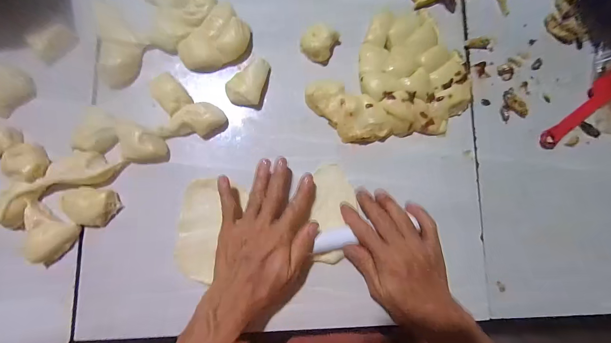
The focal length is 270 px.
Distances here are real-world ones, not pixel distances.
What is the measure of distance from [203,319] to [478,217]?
353 millimetres

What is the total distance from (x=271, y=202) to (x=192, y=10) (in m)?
0.263

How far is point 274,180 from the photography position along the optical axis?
12.26 inches

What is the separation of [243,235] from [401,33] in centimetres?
33.4

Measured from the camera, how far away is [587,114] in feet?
1.271

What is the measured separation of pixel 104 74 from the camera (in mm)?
333

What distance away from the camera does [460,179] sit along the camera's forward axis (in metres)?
0.371

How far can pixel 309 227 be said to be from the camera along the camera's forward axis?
0.979 feet

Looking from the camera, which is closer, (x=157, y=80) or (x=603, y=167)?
(x=157, y=80)

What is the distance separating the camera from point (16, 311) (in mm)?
399

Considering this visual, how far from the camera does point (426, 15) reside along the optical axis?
37.9 cm

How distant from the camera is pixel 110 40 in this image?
1.103 feet

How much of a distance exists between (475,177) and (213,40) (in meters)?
0.388

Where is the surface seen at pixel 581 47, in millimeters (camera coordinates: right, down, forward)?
(408, -183, 397)

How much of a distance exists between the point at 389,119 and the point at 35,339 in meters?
0.633

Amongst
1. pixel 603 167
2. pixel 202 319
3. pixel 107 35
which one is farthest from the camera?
pixel 603 167

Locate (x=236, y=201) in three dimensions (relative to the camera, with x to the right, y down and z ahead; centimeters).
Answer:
(-8.4, 3.7, 32.9)

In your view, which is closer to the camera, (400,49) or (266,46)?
(400,49)

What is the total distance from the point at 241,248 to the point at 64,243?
20.7 cm

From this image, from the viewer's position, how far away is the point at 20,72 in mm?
322

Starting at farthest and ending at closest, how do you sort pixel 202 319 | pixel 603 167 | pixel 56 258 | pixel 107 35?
1. pixel 603 167
2. pixel 107 35
3. pixel 56 258
4. pixel 202 319

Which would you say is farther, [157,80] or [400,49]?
[400,49]

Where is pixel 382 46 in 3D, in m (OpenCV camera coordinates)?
(0.103, -0.169, 0.362)
